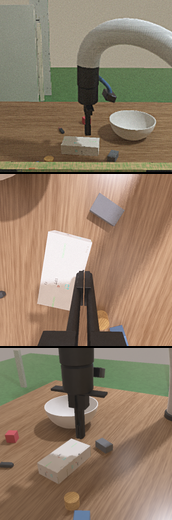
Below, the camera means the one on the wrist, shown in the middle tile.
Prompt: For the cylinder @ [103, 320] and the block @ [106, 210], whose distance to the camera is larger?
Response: The cylinder

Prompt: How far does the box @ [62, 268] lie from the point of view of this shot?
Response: About 0.195 meters

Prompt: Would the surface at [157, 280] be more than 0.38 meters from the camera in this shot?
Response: Nope

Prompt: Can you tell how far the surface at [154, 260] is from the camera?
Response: About 0.227 meters

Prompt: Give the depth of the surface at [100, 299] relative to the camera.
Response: About 0.257 meters

